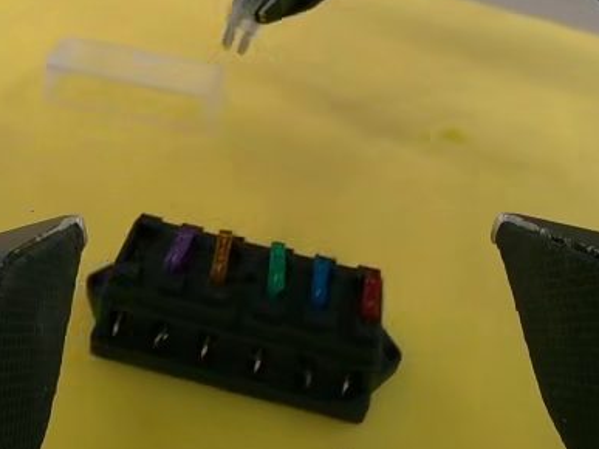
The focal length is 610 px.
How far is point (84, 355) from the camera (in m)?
0.203
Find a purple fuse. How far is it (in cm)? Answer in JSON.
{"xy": [175, 260], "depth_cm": 20.4}
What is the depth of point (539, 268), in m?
0.091
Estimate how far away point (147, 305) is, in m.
0.197
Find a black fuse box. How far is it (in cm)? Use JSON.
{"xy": [226, 311], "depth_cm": 19.5}
